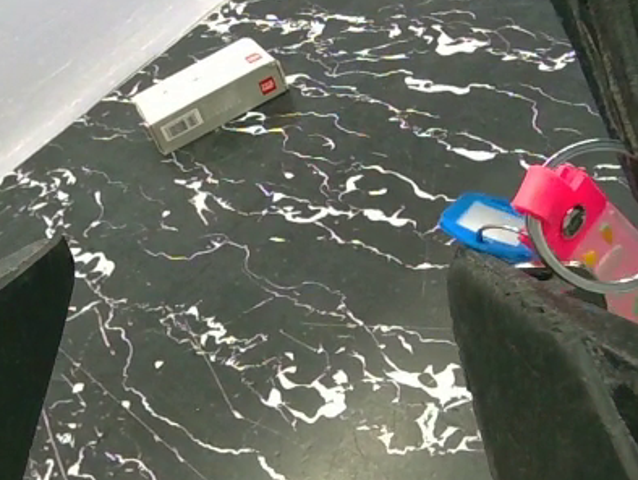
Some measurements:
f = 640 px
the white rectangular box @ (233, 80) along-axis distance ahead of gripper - 0.295 m
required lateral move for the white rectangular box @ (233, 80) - left
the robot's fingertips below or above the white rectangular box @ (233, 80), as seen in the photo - below
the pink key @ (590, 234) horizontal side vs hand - right
